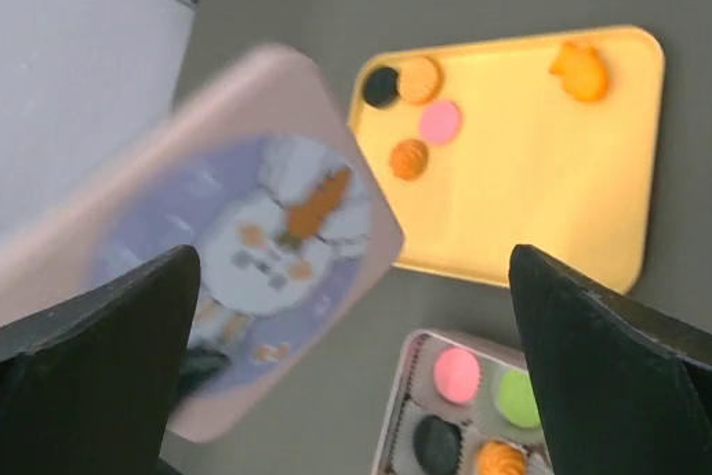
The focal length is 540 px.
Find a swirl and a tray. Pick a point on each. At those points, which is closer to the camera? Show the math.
Swirl: at (500, 461), depth ≈ 40.0 cm
Tray: at (547, 170), depth ≈ 45.5 cm
Compare the depths: 40.0 < 45.5
Closer to the camera: swirl
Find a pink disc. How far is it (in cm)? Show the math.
Location: (442, 116)
Edges: (430, 143), (450, 102)
Span in the image = √((450 - 430)² + (143 - 102)²) = 46 px
Real span ≈ 4.4 cm
Distance = focal length · real span / span in the image = 540 · 4.4 / 46 = 51.7 cm
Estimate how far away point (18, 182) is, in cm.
76.4
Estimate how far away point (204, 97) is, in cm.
23.4
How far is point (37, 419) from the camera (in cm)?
7.5
